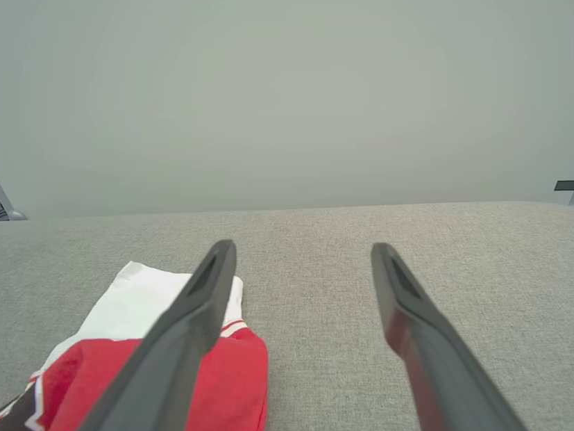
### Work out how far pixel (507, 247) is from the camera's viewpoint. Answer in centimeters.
Around 33.8 centimeters.

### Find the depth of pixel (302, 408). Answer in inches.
Around 8.3 inches.

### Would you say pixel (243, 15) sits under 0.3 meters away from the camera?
No.

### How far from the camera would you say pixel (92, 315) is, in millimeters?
Around 284 millimeters.

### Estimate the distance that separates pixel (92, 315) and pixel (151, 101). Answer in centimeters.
Around 43.1 centimeters.

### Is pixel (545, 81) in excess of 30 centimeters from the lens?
Yes.

